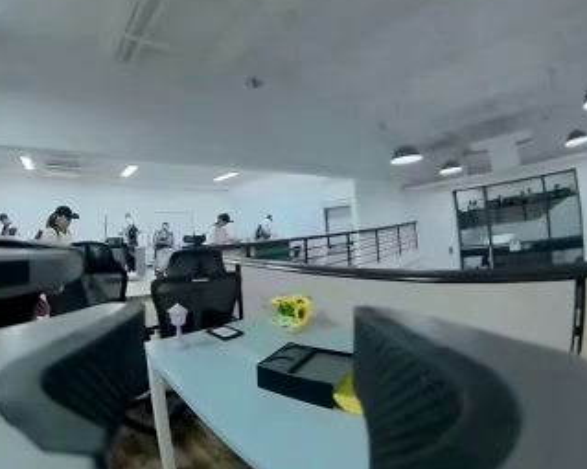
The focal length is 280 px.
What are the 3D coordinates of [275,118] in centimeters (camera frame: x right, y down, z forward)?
(-26.3, -184.3, 417.9)

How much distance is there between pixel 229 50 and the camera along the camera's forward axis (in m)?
2.990

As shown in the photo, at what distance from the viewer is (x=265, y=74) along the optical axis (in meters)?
3.751

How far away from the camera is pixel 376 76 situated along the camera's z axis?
3.978 m

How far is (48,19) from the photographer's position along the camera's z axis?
1592 mm

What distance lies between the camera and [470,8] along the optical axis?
8.060 ft

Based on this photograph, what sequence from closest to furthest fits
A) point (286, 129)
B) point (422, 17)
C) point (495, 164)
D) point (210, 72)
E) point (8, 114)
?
1. point (8, 114)
2. point (422, 17)
3. point (210, 72)
4. point (286, 129)
5. point (495, 164)

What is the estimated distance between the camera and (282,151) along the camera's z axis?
4.343 meters

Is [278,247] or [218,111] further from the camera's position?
[278,247]

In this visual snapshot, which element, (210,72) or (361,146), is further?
(361,146)

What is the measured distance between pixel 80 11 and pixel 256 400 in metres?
3.410

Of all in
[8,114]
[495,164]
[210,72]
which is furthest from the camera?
[495,164]

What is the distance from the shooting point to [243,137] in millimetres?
3863

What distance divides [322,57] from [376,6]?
111.7 centimetres

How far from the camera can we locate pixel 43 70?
203.9 centimetres

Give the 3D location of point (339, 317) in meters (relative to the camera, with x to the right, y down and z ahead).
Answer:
(0.231, 0.415, 1.432)

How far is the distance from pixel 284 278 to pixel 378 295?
60.6cm

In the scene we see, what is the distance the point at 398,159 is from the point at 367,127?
1.642 m

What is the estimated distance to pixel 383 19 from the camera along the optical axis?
8.875 ft

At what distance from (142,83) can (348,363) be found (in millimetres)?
3630

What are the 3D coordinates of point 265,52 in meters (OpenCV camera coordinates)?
(-0.312, -2.434, 3.203)

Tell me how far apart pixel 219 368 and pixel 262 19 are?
3.265m

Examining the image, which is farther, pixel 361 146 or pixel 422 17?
pixel 361 146
